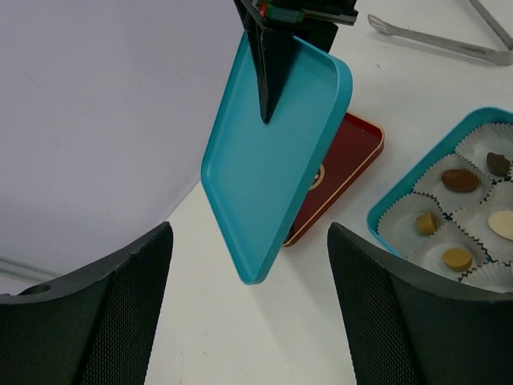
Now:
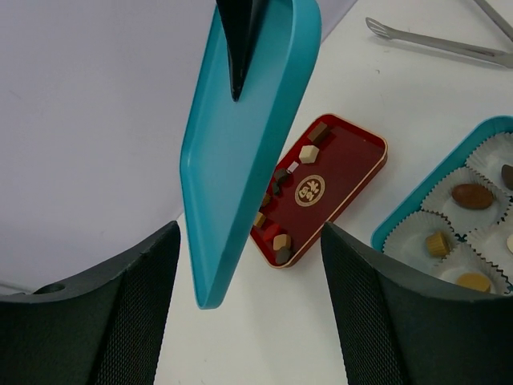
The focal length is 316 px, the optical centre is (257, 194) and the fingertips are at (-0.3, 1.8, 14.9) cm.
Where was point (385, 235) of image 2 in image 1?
[380, 215]
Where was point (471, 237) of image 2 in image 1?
[457, 215]
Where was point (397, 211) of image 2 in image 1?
[391, 193]
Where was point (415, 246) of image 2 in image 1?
[406, 225]
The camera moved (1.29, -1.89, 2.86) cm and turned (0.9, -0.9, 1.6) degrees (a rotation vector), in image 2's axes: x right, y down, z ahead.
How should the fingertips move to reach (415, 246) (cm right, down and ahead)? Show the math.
Same point in image 1: (406, 225)
Lens distortion: small
Without the rotation = (406, 225) rotated by (-0.9, 0.9, -1.6) degrees = (413, 226)
Disparity in y = 226 - 246 = -20 px
Pixels from centre = 226 - 194 = 32 px
Depth = (focal length · move down - pixels from centre · move ahead) / disparity = (316 · (-1.89) - 32 · 2.86) / (-20) = (-597.24 - 91.52) / (-20) = -688.76 / (-20) = 34.4 cm
Right of the camera ≈ 17.4 cm
Down from the camera ≈ 5.8 cm
Offset = (right, down, depth) - fingertips = (17.4, 5.8, 34.4) - (-0.3, 1.8, 14.9) = (17.7, 4.0, 19.5) cm
If I closed now, would that point be between the fingertips? no
